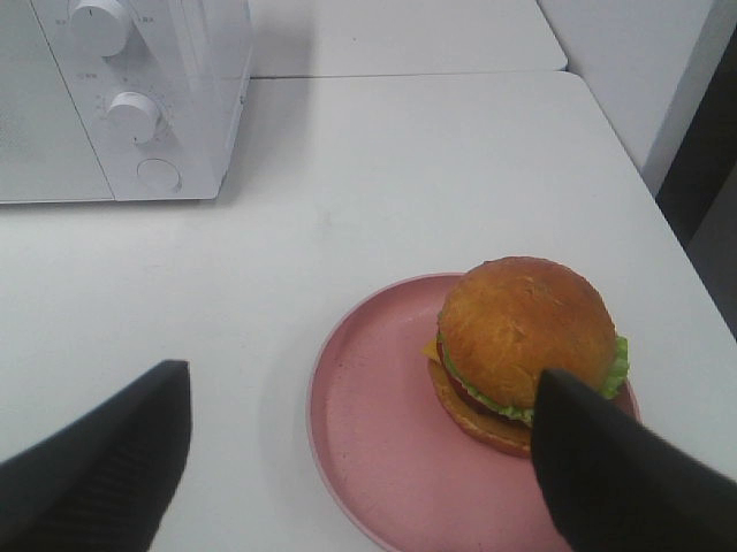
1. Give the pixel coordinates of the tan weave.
I don't see any tan weave in this image.
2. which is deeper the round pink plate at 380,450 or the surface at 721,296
The surface at 721,296
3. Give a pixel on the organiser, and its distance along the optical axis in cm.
I don't see any organiser in this image.
